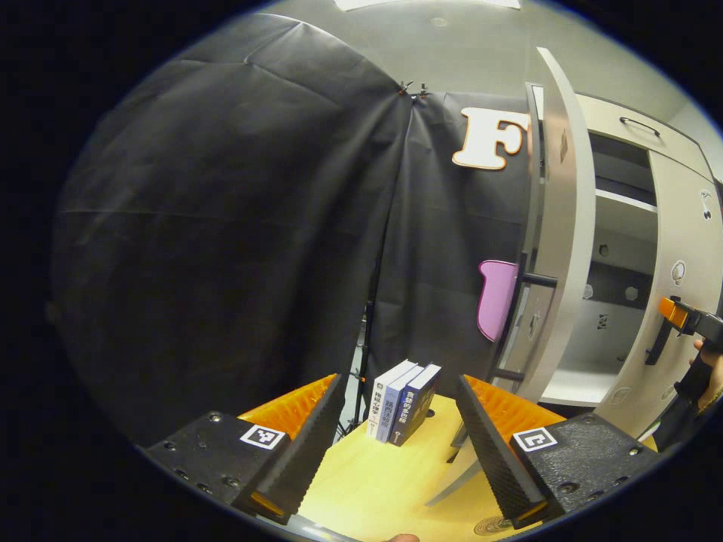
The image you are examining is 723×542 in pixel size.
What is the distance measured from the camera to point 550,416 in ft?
0.203

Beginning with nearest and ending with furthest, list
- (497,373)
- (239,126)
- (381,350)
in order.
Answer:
(497,373) → (239,126) → (381,350)

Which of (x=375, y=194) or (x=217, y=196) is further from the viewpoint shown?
(x=375, y=194)

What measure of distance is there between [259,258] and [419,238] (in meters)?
0.483

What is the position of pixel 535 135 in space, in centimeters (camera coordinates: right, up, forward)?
(29.2, 28.4, 27.9)

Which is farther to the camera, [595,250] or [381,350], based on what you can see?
[381,350]

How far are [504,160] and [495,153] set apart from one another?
4.0cm

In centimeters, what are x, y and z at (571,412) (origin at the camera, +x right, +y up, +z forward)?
(56.5, -46.6, 36.4)

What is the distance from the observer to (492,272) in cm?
62.9

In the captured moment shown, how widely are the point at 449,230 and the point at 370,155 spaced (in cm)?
35.3

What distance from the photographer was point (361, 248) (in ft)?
2.164

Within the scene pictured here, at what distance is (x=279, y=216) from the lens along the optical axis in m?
0.455

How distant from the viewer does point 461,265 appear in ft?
2.255

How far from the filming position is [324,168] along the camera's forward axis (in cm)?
50.2

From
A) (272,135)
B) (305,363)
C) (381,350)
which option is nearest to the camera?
(272,135)

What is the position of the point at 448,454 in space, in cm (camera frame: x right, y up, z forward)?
(22.7, -63.5, 49.0)

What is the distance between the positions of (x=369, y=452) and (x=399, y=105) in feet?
4.333

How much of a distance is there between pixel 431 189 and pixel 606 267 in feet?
1.973

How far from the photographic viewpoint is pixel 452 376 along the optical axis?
29.17 inches

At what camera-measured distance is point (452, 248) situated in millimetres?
700

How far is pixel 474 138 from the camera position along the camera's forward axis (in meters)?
0.610

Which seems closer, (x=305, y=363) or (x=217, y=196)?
(x=217, y=196)

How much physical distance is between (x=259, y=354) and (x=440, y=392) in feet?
2.250
